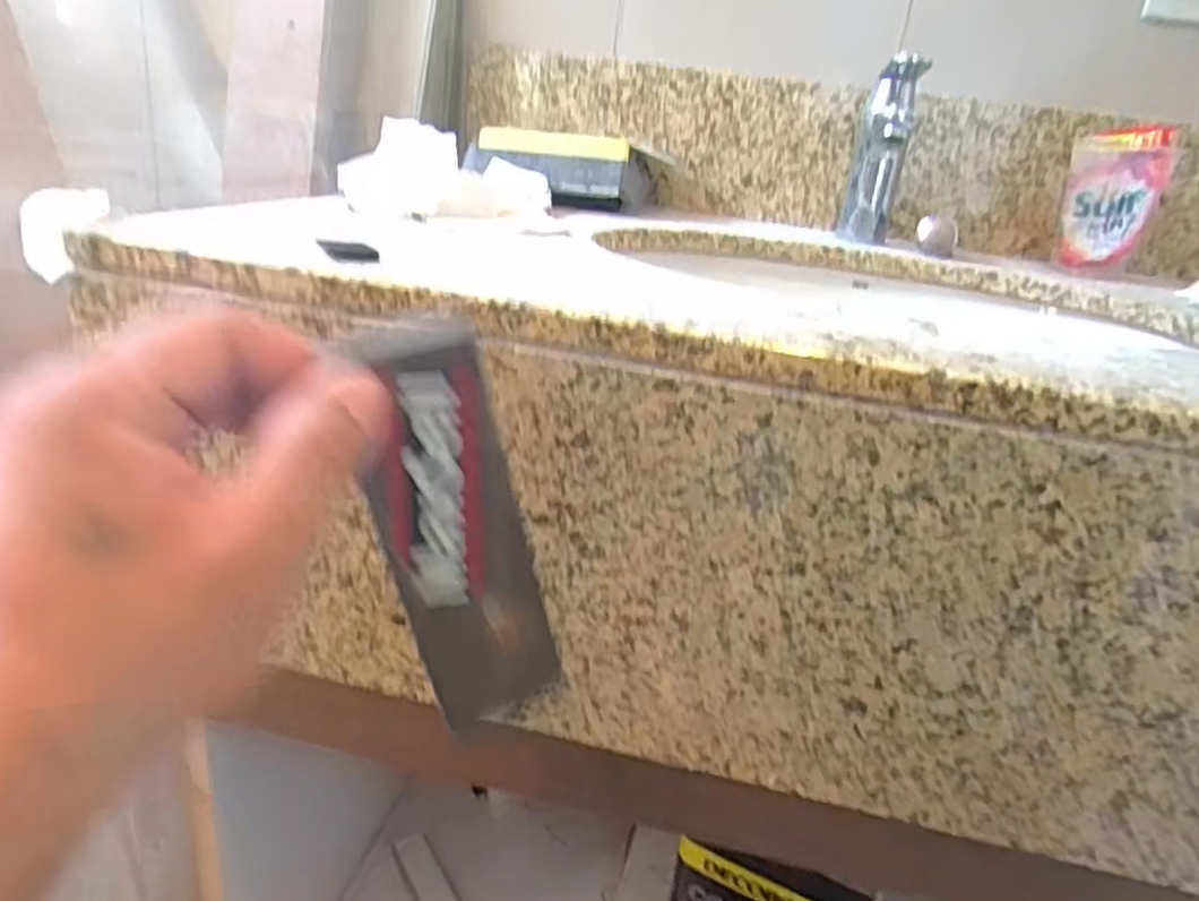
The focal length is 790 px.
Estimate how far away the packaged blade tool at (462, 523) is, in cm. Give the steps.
Opposite edges: (392, 323), (493, 715)
True span parallel to the image plane ≈ 12.1 cm
Span in pixels = √((493 − 392)² + (715 − 323)²) = 405 px
Depth = focal length × true span / span in pixels = 790 × 12.1 / 405 = 23.6 cm
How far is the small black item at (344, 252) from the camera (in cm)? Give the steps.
Opposite edges: (321, 249), (379, 254)
True span parallel to the image plane ≈ 3.2 cm
Span in pixels = √((379 − 321)² + (254 − 249)²) = 58 px
Depth = focal length × true span / span in pixels = 790 × 3.2 / 58 = 43.6 cm
